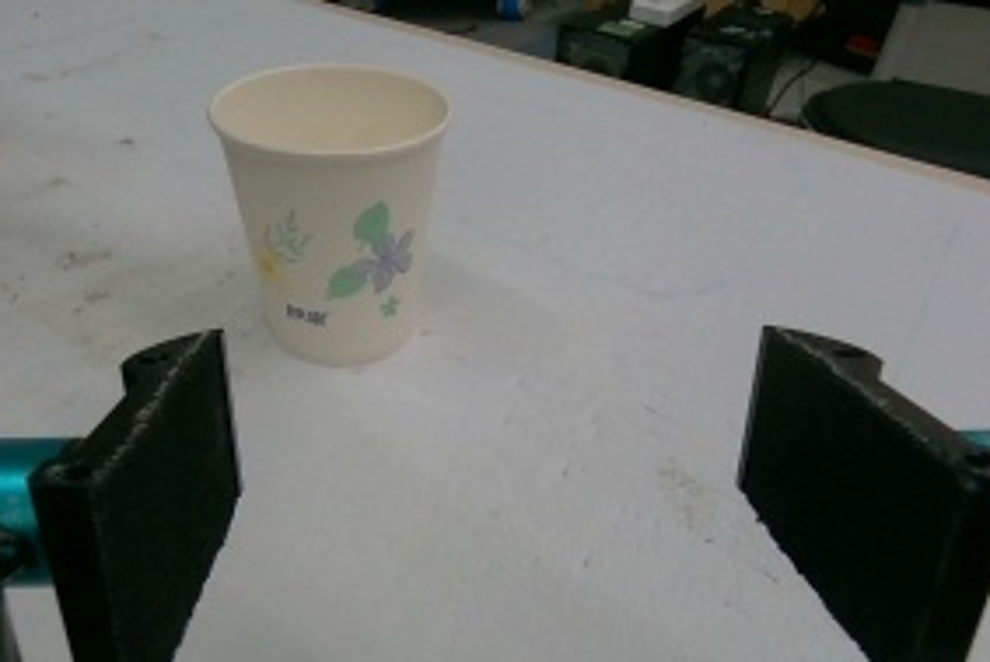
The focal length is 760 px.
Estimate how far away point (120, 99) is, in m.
0.436
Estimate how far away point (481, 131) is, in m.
0.418
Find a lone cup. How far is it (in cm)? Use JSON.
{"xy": [334, 211], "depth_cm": 21.9}
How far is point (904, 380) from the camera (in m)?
0.269
